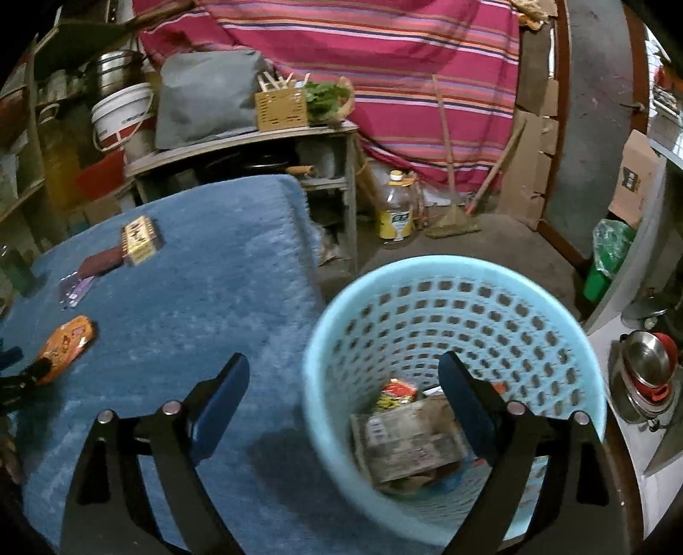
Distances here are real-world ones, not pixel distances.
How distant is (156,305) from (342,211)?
2.954 ft

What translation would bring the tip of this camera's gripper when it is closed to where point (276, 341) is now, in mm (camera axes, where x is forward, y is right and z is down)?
(52, -49, 7)

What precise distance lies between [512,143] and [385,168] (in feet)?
2.596

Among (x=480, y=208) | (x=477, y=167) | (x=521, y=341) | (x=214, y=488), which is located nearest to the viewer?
(x=214, y=488)

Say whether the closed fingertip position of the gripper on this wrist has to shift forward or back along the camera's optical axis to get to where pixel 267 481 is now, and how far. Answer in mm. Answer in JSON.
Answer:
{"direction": "back", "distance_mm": 22}

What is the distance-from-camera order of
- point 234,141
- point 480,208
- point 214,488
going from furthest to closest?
point 480,208, point 234,141, point 214,488

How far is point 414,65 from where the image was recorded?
0.873 m

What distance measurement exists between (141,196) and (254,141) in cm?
45.0

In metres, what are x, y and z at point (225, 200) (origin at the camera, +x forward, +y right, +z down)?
(0.375, -0.186, -0.127)

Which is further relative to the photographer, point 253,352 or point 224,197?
point 224,197

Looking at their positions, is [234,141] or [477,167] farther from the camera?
[477,167]

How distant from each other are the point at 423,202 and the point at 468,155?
376mm

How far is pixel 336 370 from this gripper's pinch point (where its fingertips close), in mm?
77

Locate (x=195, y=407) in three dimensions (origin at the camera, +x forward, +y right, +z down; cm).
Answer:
(6.9, -4.8, 4.2)

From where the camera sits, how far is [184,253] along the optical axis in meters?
0.276

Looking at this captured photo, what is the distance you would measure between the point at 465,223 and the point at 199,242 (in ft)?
4.178

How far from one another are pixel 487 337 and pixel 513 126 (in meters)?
1.469

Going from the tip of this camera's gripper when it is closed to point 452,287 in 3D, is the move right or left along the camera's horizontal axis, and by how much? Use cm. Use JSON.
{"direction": "right", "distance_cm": 11.3}

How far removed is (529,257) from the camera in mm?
1089

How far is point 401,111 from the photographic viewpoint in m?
1.023

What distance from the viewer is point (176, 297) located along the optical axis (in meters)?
0.220

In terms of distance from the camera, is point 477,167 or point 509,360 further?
point 477,167

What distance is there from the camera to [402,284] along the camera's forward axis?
0.244 m

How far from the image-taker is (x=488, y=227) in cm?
128.4

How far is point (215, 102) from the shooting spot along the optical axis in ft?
2.017

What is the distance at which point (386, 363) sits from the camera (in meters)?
0.308

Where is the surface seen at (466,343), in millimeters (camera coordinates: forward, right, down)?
(293, 153, 78)
